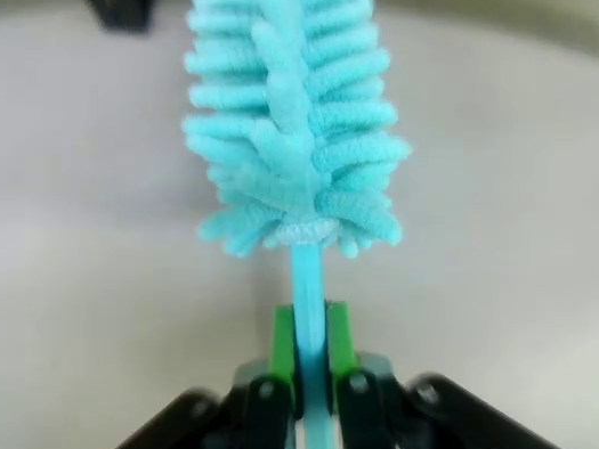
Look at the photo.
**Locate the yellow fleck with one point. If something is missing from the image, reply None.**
None

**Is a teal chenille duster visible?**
Yes

